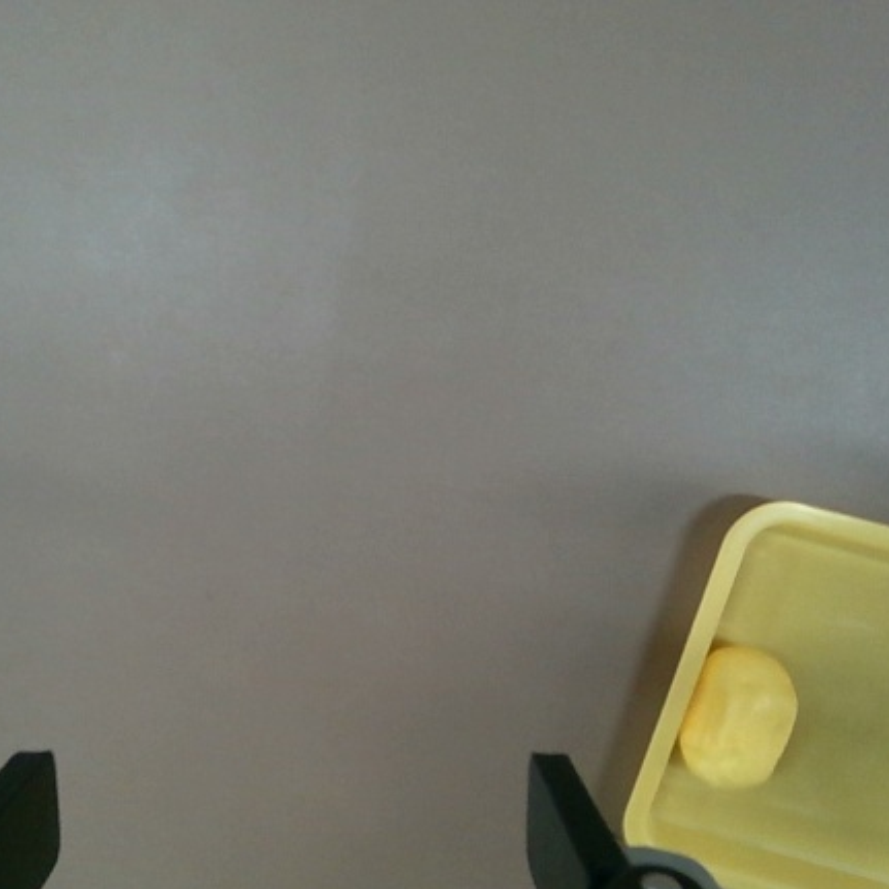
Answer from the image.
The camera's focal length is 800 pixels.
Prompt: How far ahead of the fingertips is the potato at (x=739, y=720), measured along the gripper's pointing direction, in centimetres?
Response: About 32.2cm along the axis.

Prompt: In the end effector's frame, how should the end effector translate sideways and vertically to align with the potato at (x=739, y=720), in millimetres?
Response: The gripper should go 255mm right and 101mm down.

